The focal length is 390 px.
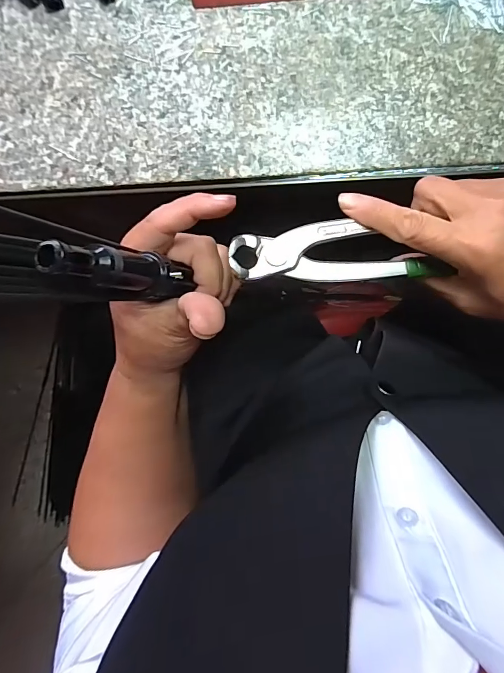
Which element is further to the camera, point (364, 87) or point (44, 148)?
point (44, 148)

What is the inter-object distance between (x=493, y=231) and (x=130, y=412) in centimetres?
24.9

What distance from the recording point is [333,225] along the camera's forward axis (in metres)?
0.209

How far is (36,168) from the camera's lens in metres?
0.313

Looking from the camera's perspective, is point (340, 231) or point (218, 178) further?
point (218, 178)

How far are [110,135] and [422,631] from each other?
0.349m

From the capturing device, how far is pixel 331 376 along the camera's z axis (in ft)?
1.040

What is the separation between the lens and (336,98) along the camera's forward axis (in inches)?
10.94

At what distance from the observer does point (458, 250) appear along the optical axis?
0.591ft

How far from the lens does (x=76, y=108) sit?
304 mm

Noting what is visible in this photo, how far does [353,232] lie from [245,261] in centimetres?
6.4

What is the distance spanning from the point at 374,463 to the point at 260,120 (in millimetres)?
258

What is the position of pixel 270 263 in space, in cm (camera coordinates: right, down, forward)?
(1.3, -4.3, 21.0)

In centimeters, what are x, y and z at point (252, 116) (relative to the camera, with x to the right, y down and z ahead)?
(0.4, -17.6, 28.8)

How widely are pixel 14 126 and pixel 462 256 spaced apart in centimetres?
33.1

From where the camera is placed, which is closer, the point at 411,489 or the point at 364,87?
the point at 411,489

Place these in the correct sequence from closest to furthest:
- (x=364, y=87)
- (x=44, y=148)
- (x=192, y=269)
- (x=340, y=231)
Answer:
(x=340, y=231)
(x=192, y=269)
(x=364, y=87)
(x=44, y=148)

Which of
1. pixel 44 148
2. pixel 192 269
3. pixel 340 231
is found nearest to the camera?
pixel 340 231

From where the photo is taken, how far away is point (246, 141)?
0.291 m

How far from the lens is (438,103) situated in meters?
0.268

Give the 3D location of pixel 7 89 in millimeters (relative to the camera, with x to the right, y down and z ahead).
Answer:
(-175, -189, 308)

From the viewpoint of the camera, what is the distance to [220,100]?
0.289 metres

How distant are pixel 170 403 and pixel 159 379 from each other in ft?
0.086
